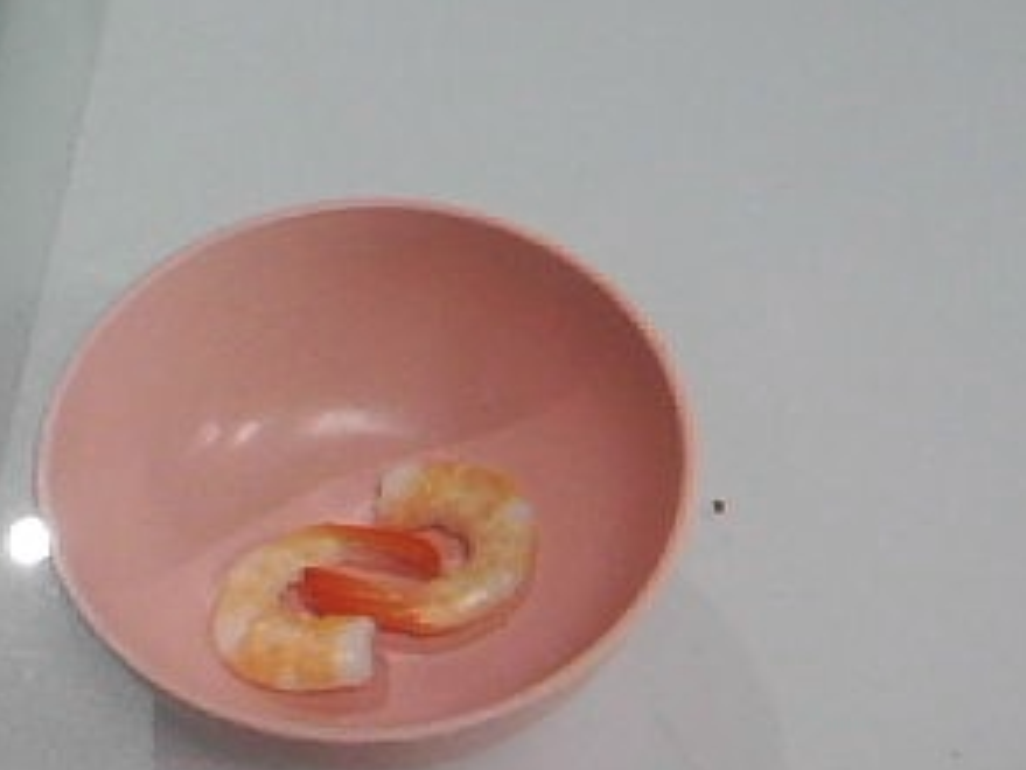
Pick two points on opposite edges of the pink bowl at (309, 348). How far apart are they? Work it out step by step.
True size ≈ 13.4 cm
Edges: (36, 472), (691, 472)
Size in the image = 691 - 36 = 655 px
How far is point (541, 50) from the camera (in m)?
0.509
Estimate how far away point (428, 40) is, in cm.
51.2
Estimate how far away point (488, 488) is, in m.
0.404
